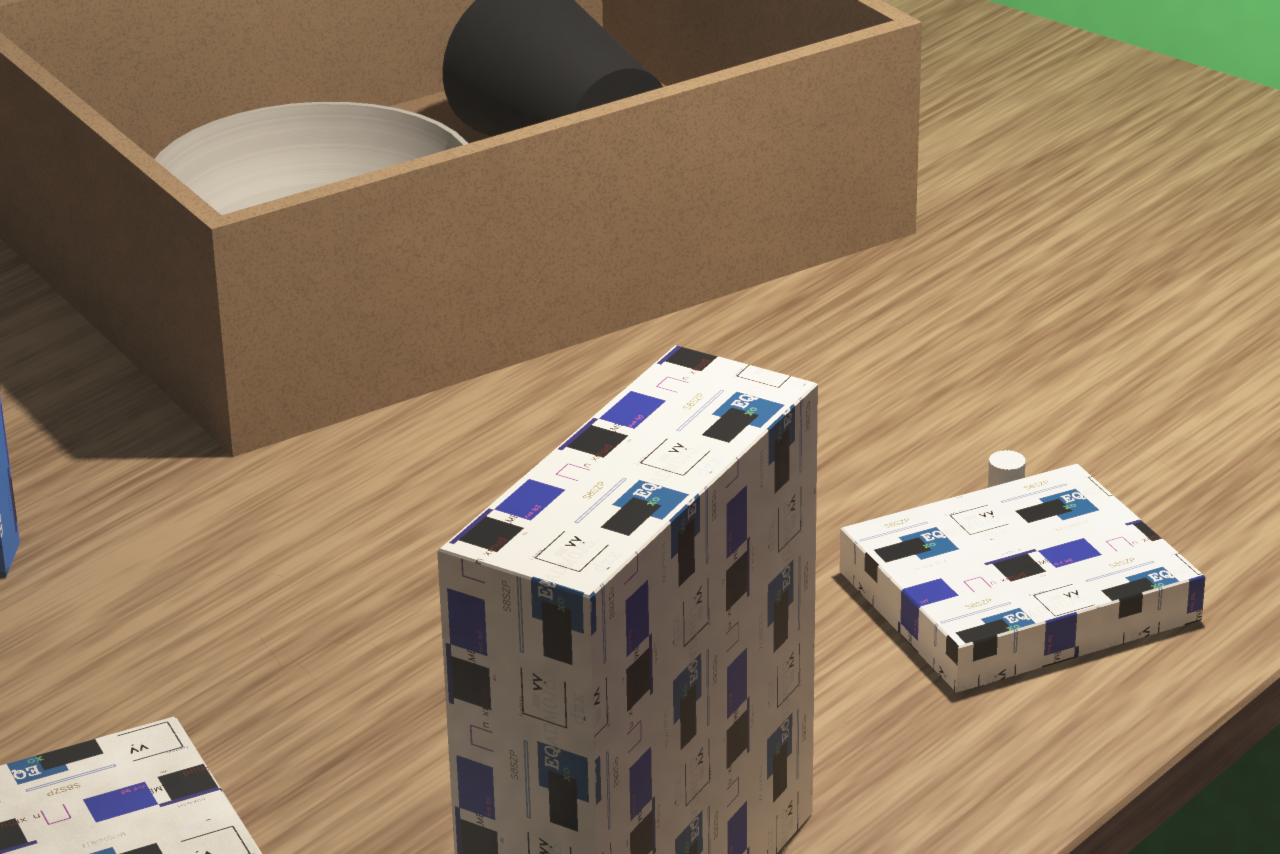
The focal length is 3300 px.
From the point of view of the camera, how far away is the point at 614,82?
172.1cm

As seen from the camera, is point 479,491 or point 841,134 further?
point 841,134

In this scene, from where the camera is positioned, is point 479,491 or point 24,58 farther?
point 24,58

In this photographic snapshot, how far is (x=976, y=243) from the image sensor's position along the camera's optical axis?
171.8cm

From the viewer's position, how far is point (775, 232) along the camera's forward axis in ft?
5.492

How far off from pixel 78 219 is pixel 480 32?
0.261 m

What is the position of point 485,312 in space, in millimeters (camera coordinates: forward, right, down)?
(1592, -75, -55)

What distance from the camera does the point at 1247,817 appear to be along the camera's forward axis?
6.947 feet

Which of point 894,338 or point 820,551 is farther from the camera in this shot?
point 894,338

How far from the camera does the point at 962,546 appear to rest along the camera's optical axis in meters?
1.424

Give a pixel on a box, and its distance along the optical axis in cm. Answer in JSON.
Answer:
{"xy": [1020, 576], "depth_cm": 140.3}

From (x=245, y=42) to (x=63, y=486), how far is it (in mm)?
364

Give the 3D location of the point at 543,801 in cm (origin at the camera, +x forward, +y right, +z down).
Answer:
(113.9, -3.3, 12.9)

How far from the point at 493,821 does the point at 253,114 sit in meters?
0.667

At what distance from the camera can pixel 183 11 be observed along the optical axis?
1.767 meters

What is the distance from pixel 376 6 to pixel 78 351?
30.9cm

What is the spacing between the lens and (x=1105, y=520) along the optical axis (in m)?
1.440

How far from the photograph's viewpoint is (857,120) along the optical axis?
167.2cm
